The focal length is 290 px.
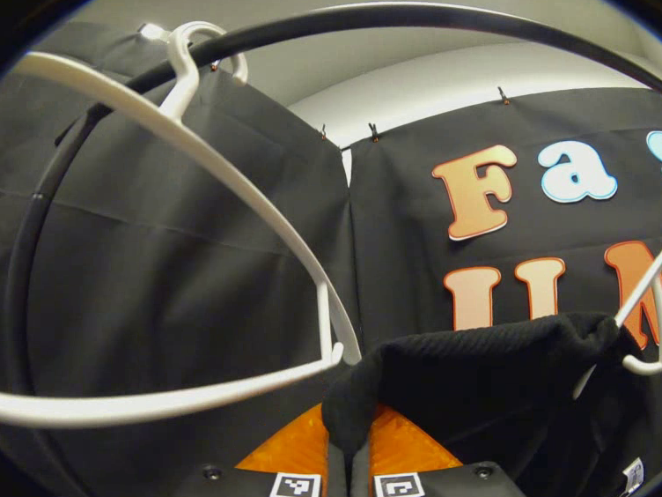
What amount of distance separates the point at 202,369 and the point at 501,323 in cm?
69.9

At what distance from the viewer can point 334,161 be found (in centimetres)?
105.2

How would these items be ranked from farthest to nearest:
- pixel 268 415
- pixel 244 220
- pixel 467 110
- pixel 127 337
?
1. pixel 467 110
2. pixel 244 220
3. pixel 268 415
4. pixel 127 337

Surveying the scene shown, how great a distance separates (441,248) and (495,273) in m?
0.18

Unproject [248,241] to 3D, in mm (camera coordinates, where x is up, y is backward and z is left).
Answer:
(20, -653, 197)

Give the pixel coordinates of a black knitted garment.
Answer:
[491, 378]

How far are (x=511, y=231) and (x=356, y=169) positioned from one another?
64.7 cm

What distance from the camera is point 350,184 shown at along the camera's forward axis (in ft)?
3.49

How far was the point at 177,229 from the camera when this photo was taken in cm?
51.7

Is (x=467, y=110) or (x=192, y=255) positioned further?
(x=467, y=110)

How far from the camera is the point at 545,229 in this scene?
0.57m

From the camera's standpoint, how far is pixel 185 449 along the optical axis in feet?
1.20

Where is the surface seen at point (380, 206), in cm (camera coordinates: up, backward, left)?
(16.3, -93.8, -16.8)

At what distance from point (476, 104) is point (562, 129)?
34.1cm

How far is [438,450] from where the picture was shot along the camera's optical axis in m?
0.07

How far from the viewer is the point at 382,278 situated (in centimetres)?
84.2

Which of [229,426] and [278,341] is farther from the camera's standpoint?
[278,341]

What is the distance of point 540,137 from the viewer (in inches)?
24.66
